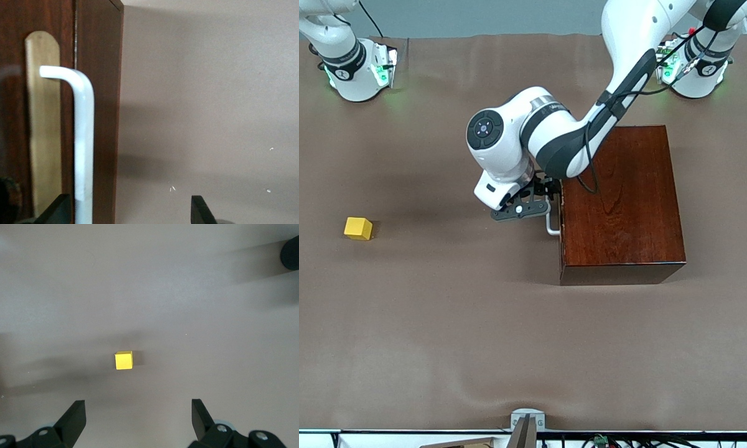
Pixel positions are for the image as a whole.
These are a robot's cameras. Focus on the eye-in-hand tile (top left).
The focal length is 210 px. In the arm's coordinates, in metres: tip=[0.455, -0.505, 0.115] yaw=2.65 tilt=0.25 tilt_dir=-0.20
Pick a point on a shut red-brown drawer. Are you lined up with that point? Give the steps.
Shut red-brown drawer: pixel (48, 105)
Going straight down, the gripper lands at: (157, 159)
Offset right in the image ≈ -0.050 m
Offset up in the image ≈ 0.082 m
Image right, in the arm's axes = (cos(yaw), sin(yaw)) = (cos(2.65), sin(2.65)) = (-0.882, 0.472)
Image up, in the arm's axes = (-sin(yaw), cos(yaw)) = (-0.472, -0.882)
Move = offset right × image right + offset up × image up = -0.050 × (-0.882, 0.472) + 0.082 × (-0.472, -0.882) = (0.005, -0.096) m
New position = tip + move = (0.455, -0.505) + (0.005, -0.096) = (0.460, -0.601) m
Distance to move = √(0.005² + (-0.096)²) = 0.096 m
Lined up (within 0.02 m)? 0.096 ≥ 0.02, so no
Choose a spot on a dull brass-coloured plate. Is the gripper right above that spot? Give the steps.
Dull brass-coloured plate: pixel (42, 121)
Going straight down, the gripper lands at: (157, 159)
Offset right in the image ≈ -0.051 m
Offset up in the image ≈ 0.072 m
Image right, in the arm's axes = (cos(yaw), sin(yaw)) = (cos(2.65), sin(2.65)) = (-0.882, 0.472)
Image up, in the arm's axes = (-sin(yaw), cos(yaw)) = (-0.472, -0.882)
Move = offset right × image right + offset up × image up = -0.051 × (-0.882, 0.472) + 0.072 × (-0.472, -0.882) = (0.011, -0.088) m
New position = tip + move = (0.455, -0.505) + (0.011, -0.088) = (0.466, -0.593) m
Distance to move = √(0.011² + (-0.088)²) = 0.089 m
Lined up (within 0.02 m)? 0.089 ≥ 0.02, so no
